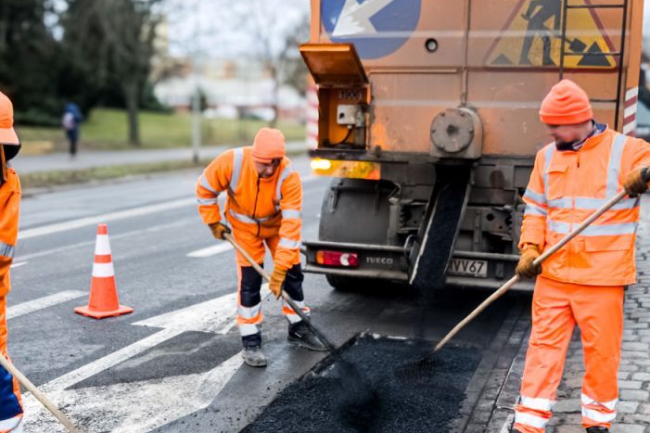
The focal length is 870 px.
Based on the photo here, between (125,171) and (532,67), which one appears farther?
(125,171)

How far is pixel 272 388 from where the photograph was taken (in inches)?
201

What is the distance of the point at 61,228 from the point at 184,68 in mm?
36119

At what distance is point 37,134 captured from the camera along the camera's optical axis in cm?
3169

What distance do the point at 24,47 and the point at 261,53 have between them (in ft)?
44.3

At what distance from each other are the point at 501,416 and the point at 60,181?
15.1 metres

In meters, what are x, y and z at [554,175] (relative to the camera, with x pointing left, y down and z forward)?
(-1.10, -0.19, 4.23)

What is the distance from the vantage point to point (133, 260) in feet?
30.4

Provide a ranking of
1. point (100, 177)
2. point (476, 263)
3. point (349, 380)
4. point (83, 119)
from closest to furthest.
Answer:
point (349, 380)
point (476, 263)
point (100, 177)
point (83, 119)

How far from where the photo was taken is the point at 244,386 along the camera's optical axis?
5.15 m

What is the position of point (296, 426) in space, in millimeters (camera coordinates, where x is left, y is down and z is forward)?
(149, 1094, 4464)

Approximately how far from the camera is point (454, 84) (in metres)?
6.87

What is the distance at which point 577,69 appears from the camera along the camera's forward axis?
6577 millimetres

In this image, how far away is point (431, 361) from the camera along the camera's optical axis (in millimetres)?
5640

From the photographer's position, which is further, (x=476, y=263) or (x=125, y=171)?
(x=125, y=171)

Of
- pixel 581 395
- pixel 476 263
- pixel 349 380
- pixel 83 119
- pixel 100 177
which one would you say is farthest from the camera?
pixel 83 119

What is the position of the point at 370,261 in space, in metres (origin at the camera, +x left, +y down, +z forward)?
(-0.35, 0.34, 6.68)

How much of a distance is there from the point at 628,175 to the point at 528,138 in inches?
110

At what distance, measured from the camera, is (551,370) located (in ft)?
13.5

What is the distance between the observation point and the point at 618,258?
403 cm

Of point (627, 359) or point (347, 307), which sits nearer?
point (627, 359)

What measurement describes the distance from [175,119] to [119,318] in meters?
44.9

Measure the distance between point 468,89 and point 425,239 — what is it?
1.21 metres
